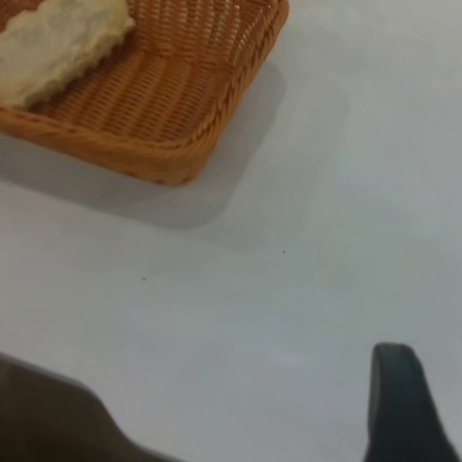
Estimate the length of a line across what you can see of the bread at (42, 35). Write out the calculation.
Real size ≈ 6.5 cm
Edges: (24, 10), (74, 79)
Apparent size = √((74 − 24)² + (79 − 10)²) = 85 px
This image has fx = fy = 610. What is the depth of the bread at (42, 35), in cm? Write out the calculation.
Distance from the camera = focal length × real size ÷ apparent size = 610 × 6.5 ÷ 85 = 46.6 cm
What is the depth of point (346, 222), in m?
0.49
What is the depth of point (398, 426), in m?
0.09
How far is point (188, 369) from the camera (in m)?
0.42
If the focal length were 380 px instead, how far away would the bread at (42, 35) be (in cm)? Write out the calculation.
Distance from the camera = focal length × real size ÷ apparent size = 380 × 6.5 ÷ 85 = 29.1 cm
